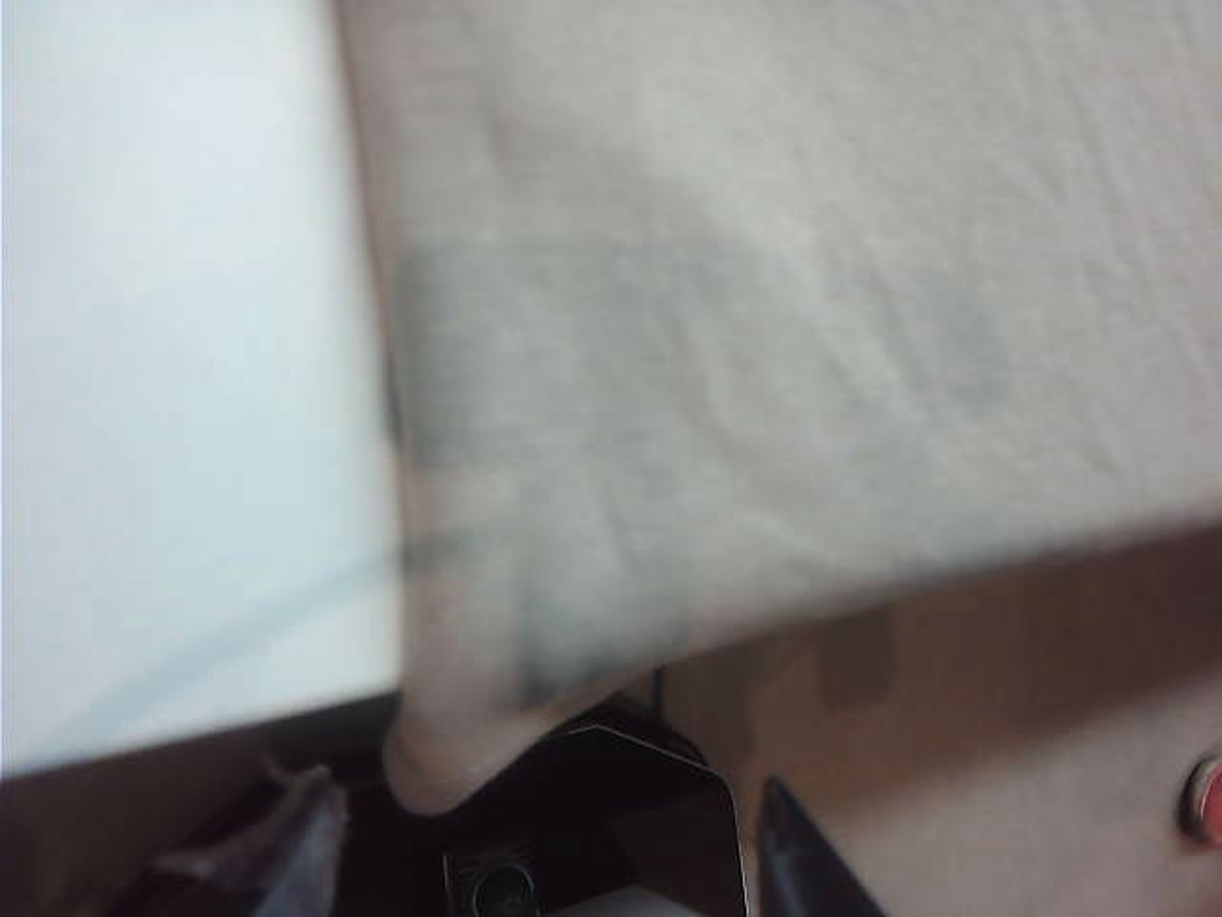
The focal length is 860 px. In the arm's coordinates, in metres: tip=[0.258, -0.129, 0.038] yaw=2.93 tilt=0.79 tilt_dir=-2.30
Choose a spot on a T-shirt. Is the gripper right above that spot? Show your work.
T-shirt: at (449, 755)
Where the gripper would land: (490, 777)
Offset right in the picture ≈ -0.006 m
Offset up in the picture ≈ 0.003 m
Picture right, in the arm's axes = (cos(yaw), sin(yaw)) = (cos(2.93), sin(2.93)) = (-0.978, 0.210)
Picture up, in the arm's axes = (-sin(yaw), cos(yaw)) = (-0.210, -0.978)
Move = offset right × picture right + offset up × picture up = -0.006 × (-0.978, 0.210) + 0.003 × (-0.210, -0.978) = (0.005, -0.004) m
New position = tip + move = (0.258, -0.129) + (0.005, -0.004) = (0.263, -0.133) m
Length of the move = √(0.005² + (-0.004)²) = 0.006 m
Lined up (within 0.02 m)? 0.006 < 0.02, so yes
